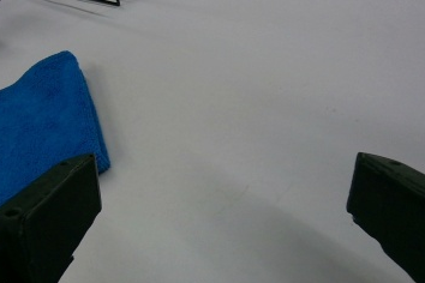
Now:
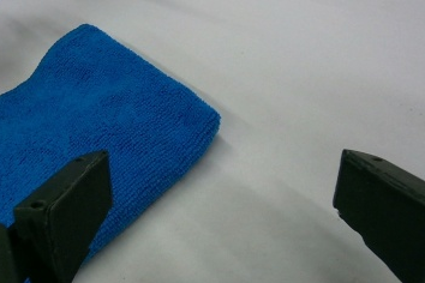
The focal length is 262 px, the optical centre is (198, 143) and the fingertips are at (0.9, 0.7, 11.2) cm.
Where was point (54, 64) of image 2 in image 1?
[32, 80]
